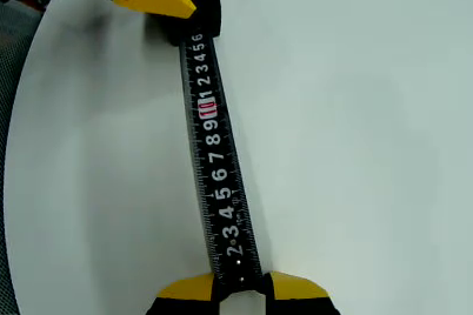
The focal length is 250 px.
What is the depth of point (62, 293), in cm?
12.2
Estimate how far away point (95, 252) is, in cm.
13.1
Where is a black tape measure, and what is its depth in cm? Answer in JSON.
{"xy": [230, 235], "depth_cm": 11.2}
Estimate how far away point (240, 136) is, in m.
0.146
